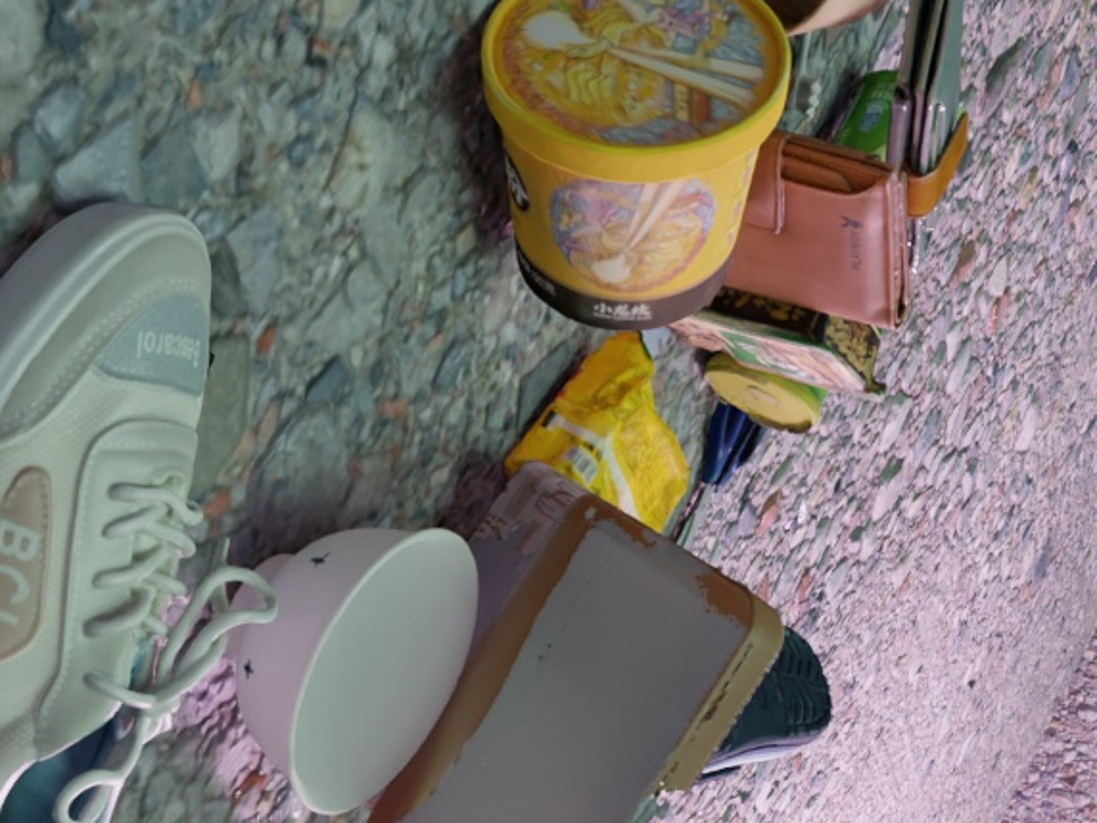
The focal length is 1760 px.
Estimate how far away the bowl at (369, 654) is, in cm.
68.6
